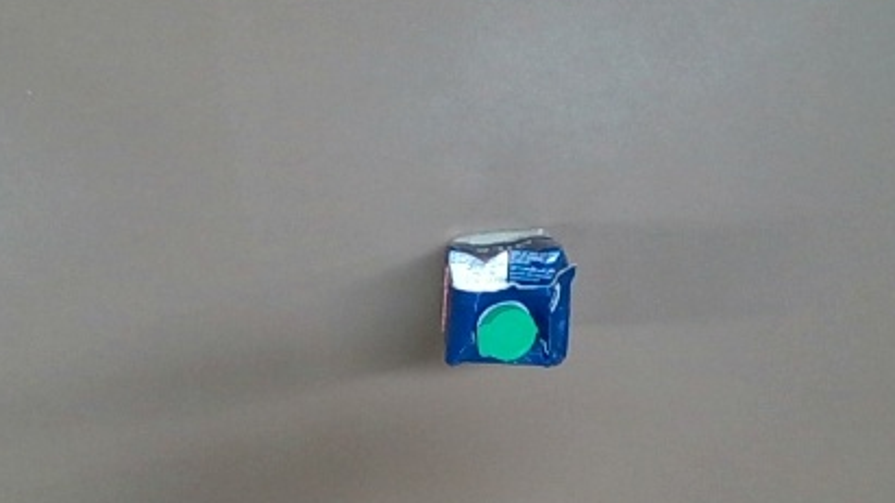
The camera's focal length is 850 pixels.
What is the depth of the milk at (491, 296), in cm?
49.4
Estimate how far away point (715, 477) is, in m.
0.679
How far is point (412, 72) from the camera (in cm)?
65.0
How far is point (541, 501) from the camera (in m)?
0.689
